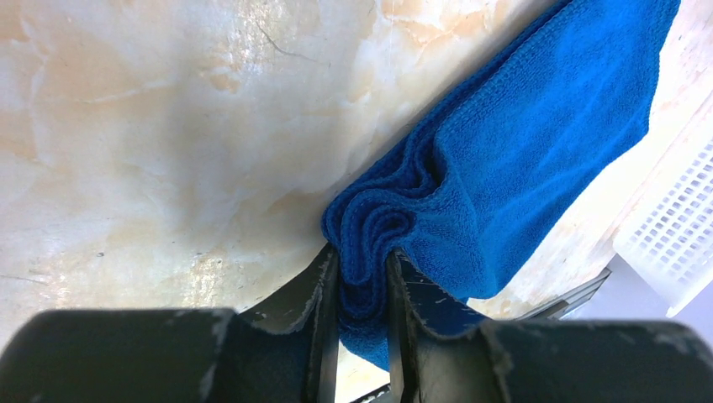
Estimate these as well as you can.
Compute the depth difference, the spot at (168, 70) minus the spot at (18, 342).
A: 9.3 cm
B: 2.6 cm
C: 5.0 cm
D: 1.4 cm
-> C: 5.0 cm
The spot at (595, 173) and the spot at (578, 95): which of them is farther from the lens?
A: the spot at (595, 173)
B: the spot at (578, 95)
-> A: the spot at (595, 173)
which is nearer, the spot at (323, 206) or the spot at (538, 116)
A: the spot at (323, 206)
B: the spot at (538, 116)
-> A: the spot at (323, 206)
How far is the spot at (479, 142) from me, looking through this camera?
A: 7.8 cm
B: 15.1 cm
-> B: 15.1 cm
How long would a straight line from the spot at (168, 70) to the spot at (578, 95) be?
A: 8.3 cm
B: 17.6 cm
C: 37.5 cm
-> B: 17.6 cm
